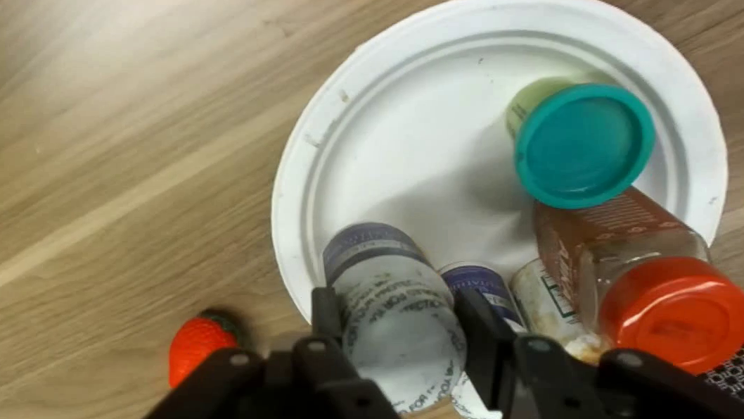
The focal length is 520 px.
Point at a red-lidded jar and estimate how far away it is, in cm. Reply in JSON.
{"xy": [653, 298], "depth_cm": 17.5}
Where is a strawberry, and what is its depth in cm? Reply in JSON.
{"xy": [206, 334], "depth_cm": 29.9}
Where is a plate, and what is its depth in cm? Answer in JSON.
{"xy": [396, 160], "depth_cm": 26.9}
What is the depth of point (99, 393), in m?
0.371
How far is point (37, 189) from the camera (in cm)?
30.1
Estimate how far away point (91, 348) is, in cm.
35.2
